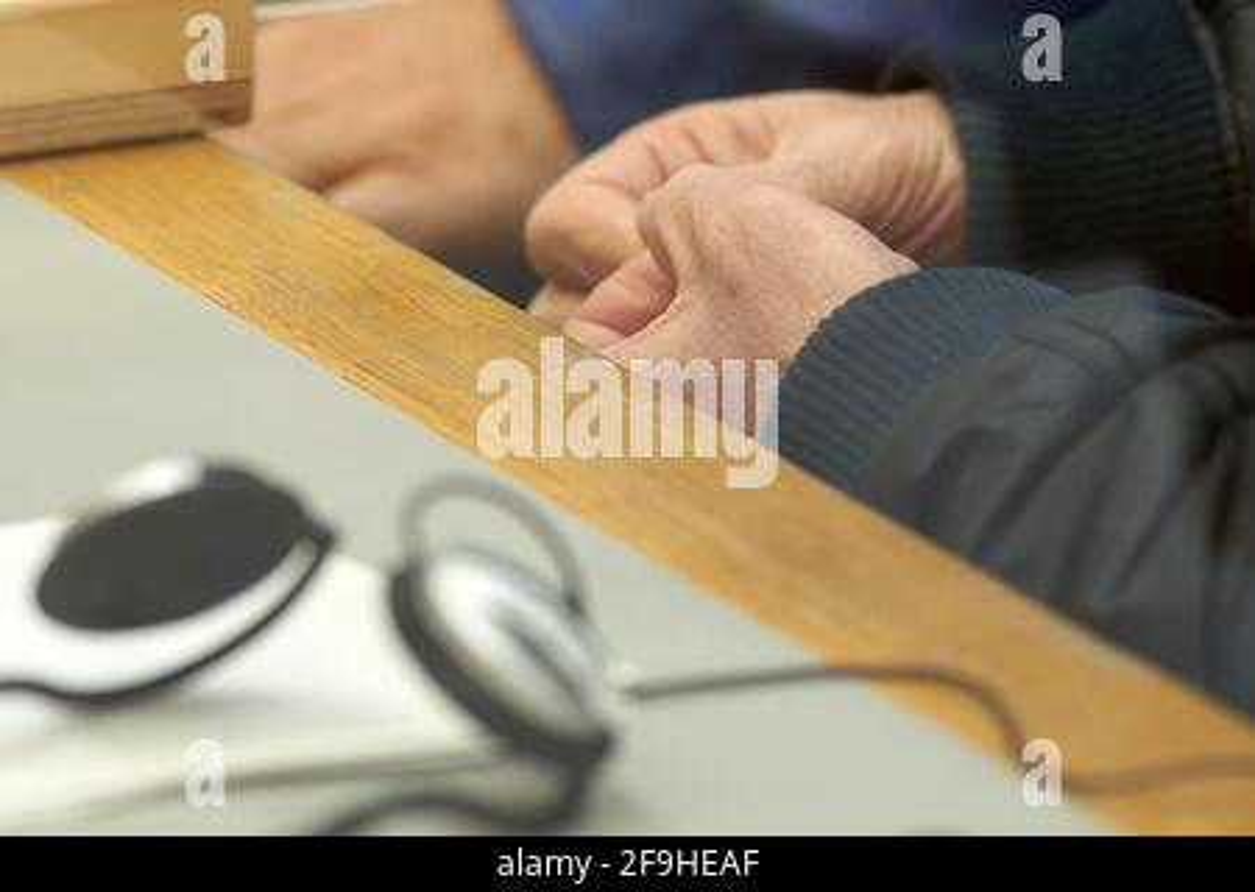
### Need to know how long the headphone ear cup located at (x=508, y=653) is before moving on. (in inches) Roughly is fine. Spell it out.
two inches

